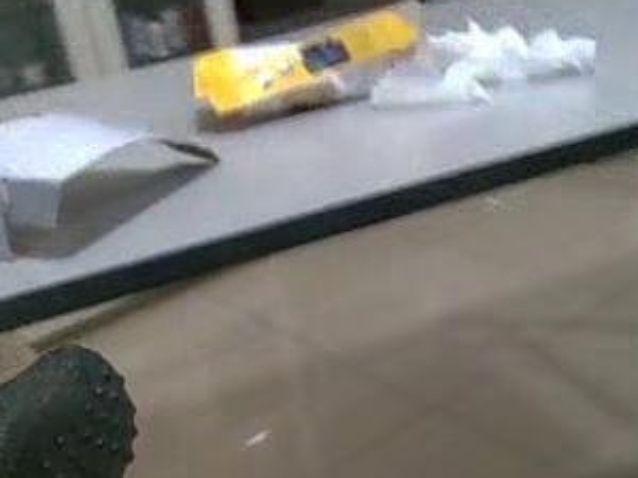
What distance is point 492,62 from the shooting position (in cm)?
71.4

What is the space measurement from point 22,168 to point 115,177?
12.2cm

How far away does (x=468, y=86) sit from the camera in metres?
0.68

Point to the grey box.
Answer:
(47, 183)

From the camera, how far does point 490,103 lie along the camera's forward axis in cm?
65.5

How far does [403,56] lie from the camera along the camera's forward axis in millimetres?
723

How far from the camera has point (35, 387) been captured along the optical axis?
3.27 inches

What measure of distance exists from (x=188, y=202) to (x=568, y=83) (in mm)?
311

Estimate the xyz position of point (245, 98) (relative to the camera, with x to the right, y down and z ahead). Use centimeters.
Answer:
(-5.9, -10.9, 69.4)

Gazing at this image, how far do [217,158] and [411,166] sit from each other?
162 millimetres

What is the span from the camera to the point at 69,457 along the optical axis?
83 mm

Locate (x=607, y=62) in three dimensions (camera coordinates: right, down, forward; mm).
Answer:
(232, -142, 707)

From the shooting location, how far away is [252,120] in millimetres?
723

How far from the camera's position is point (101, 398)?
9.2 centimetres
